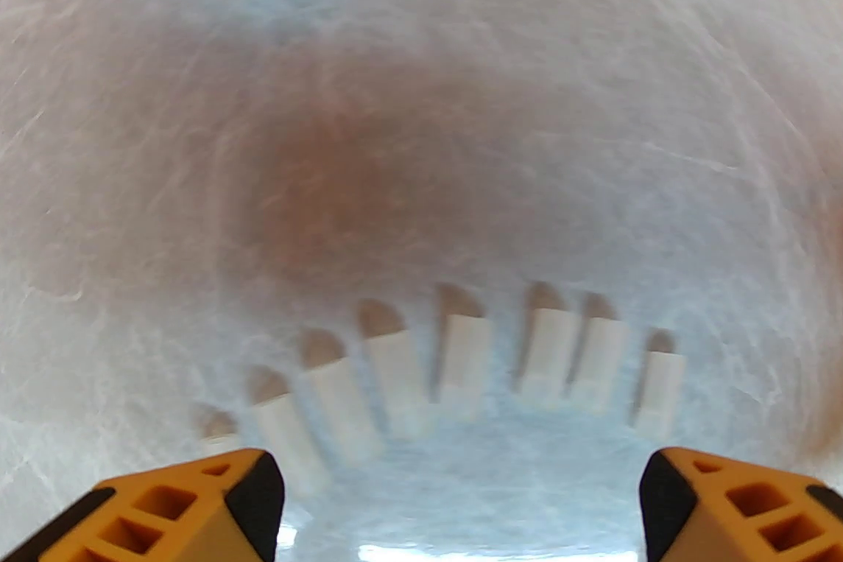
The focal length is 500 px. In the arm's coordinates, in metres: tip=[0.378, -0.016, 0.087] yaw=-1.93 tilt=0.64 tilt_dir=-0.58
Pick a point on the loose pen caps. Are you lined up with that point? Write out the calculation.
Loose pen caps: pixel (459, 362)
Where the gripper would land, going straight down: (389, 392)
Offset right in the image ≈ 0.025 m
Offset up in the image ≈ 0.010 m
Image right, in the arm's axes = (cos(yaw), sin(yaw)) = (cos(-1.93), sin(-1.93)) = (-0.352, -0.936)
Image up, in the arm's axes = (-sin(yaw), cos(yaw)) = (0.936, -0.352)
Move = offset right * image right + offset up * image up = 0.025 * (-0.352, -0.936) + 0.010 * (0.936, -0.352) = (0.001, -0.027) m
New position = tip + move = (0.378, -0.016) + (0.001, -0.027) = (0.379, -0.043) m
Distance to move = sqrt(0.001^2 + (-0.027)^2) = 0.027 m
Lined up (within 0.02 m)? 0.027 >= 0.02, so no
